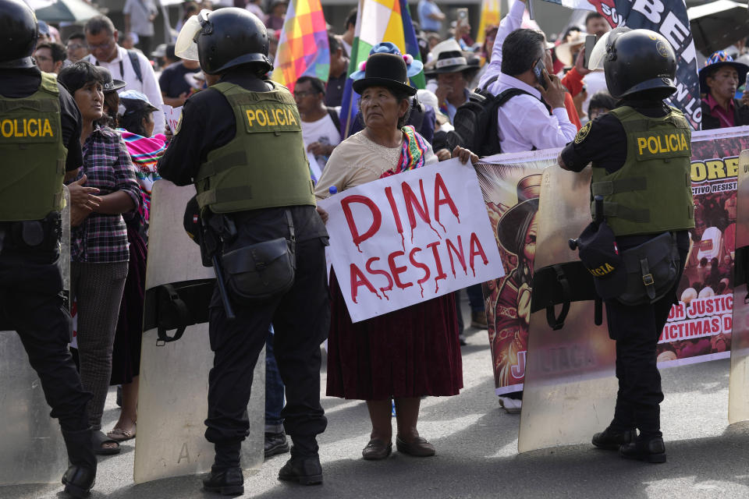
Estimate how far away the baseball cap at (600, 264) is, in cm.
912.5
